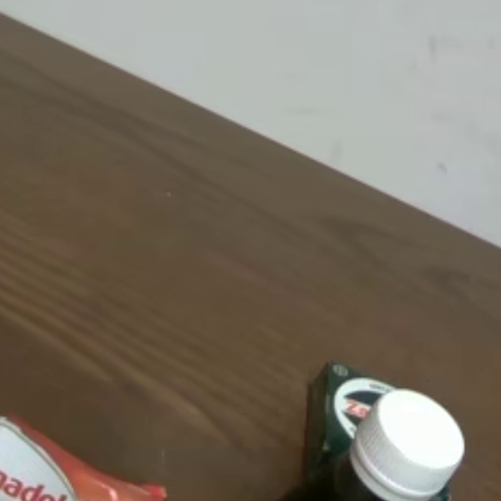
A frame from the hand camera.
[request] How wide does the hand have to open to take the white cap?
A) 1.1 inches
B) 0.3 inches
C) 0.6 inches
[reply] A
[request] If I'm looking through this camera, how far away is the white cap?
A) 8.0 inches
B) 13.1 inches
[reply] A
